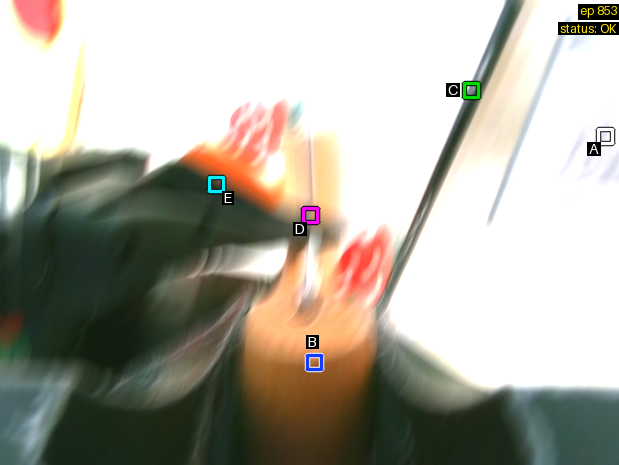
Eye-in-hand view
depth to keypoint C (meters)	0.194
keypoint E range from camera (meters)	0.175
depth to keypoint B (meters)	0.083
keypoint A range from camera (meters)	0.164
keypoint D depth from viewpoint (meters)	0.189
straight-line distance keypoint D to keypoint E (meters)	0.044
